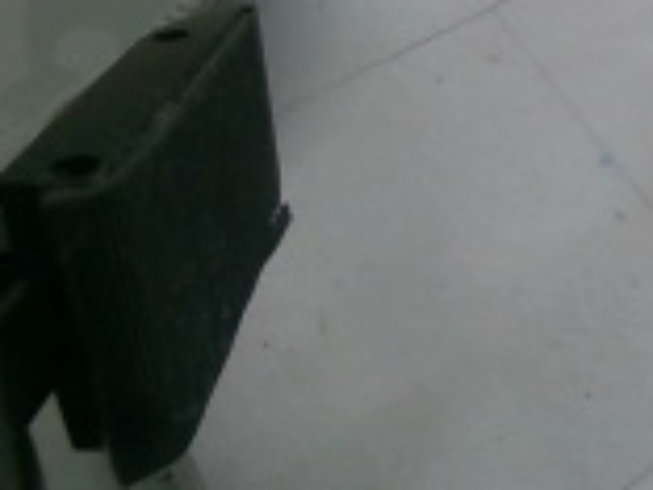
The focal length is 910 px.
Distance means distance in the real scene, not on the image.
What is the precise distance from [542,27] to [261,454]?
0.322ft

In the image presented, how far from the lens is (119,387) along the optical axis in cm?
8.5

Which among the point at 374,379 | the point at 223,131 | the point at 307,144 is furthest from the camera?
the point at 307,144

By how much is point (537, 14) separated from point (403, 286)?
6.6cm

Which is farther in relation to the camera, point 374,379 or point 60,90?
point 60,90

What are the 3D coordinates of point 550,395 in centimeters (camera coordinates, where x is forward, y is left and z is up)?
(15.1, -3.7, -2.5)

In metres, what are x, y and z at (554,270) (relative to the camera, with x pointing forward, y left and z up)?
(0.160, -0.041, -0.005)

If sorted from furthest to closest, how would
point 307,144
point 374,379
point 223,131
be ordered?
point 307,144
point 374,379
point 223,131

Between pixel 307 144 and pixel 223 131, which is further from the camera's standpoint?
pixel 307 144

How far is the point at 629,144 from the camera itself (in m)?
0.17

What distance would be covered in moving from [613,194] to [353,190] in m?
0.05

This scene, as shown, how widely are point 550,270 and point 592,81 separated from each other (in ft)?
0.14

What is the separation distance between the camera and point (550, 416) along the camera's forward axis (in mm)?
150

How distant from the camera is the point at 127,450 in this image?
8.8cm

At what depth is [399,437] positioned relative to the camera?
153 millimetres

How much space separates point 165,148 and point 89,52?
0.12 meters

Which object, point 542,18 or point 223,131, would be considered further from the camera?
point 542,18

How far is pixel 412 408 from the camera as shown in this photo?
0.15 m

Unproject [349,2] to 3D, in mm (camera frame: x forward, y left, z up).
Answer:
(192, -5, 51)

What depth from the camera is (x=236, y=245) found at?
101 mm

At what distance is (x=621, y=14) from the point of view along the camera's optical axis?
180mm

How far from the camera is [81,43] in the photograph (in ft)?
0.64
